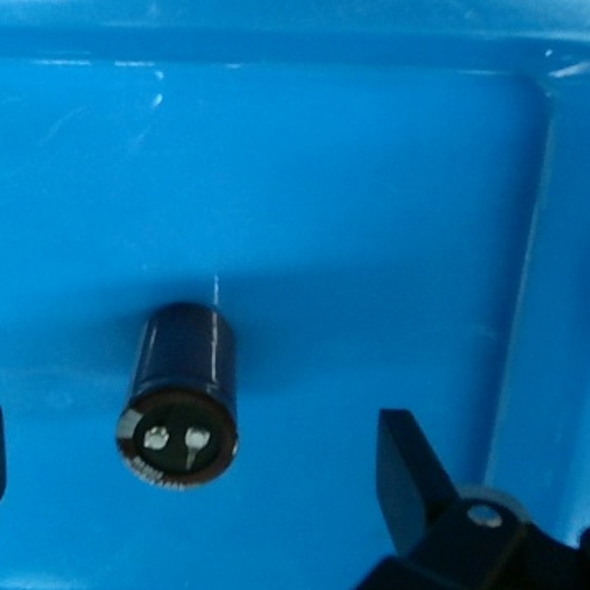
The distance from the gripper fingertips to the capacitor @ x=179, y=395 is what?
2.4 centimetres
